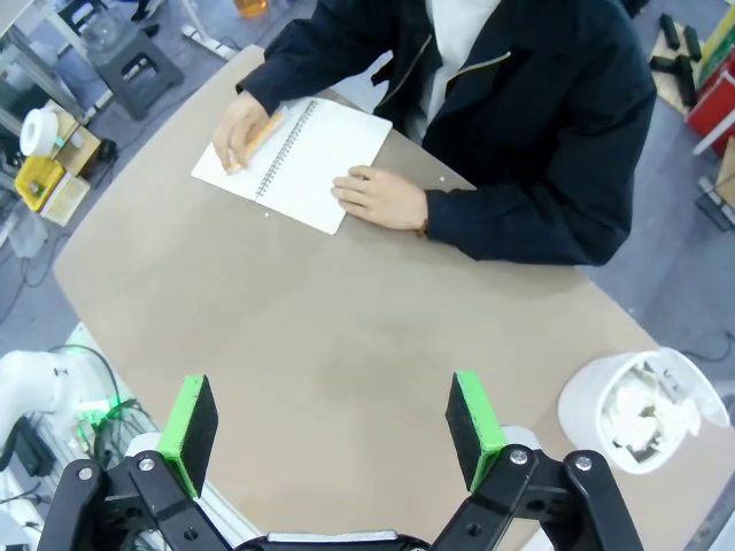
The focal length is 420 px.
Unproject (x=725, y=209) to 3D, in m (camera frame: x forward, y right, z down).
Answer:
(1.405, 1.661, -0.357)

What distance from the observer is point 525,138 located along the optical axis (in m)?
0.522

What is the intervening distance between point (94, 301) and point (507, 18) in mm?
761

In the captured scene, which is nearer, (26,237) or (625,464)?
(625,464)

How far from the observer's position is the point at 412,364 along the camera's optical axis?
1.820ft

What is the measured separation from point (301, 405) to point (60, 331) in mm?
1657

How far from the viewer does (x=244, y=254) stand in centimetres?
61.1

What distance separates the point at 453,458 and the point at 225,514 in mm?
440

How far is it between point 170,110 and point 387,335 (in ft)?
5.916

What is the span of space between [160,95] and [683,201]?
255.5 centimetres

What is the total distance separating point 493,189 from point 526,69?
0.171 meters

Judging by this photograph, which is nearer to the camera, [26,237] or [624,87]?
[624,87]

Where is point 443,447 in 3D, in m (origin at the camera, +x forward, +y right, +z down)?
(0.527, 0.101, 0.216)

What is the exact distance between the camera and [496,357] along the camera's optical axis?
1.790 feet

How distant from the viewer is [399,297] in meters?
0.575

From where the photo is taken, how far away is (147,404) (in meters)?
0.576

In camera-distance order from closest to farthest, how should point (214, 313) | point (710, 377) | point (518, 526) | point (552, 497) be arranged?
point (552, 497) → point (518, 526) → point (214, 313) → point (710, 377)

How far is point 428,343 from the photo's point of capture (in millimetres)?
558

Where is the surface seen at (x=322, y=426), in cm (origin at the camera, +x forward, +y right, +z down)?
(54.8, -6.3, 19.2)

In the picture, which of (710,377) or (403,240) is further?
(710,377)

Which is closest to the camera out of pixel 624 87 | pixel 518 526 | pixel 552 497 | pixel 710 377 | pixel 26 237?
pixel 552 497

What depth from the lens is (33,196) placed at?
4.874 ft

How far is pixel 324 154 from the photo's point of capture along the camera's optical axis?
24.82 inches
